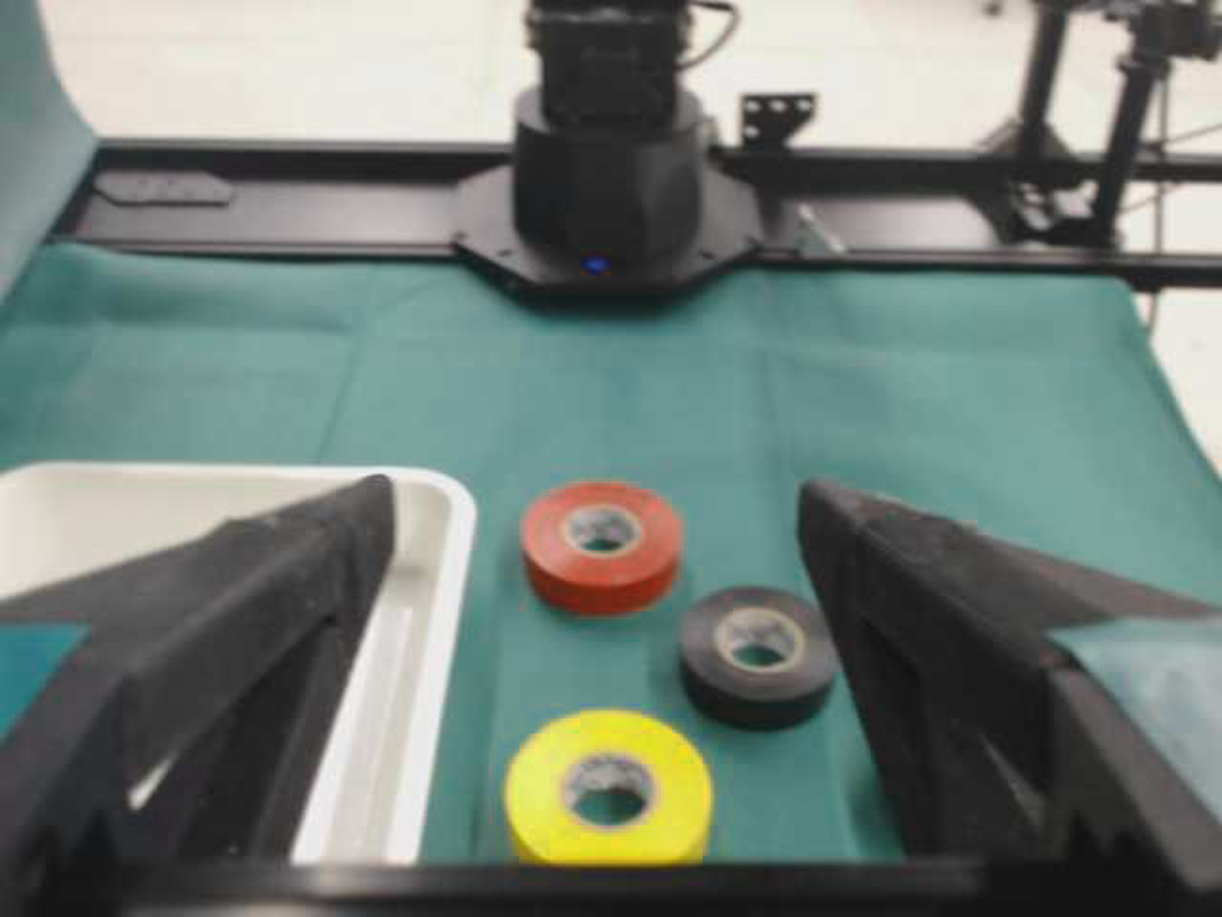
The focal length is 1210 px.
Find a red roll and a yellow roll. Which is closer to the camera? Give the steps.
Red roll: at (602, 583), depth ≈ 53.9 cm
Yellow roll: at (554, 765), depth ≈ 45.4 cm
Comparison: 45.4 < 53.9
Closer: yellow roll
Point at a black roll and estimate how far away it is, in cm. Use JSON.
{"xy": [758, 696], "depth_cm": 48.3}
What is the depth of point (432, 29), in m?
3.182
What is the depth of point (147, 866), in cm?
9.1
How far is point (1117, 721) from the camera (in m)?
0.090
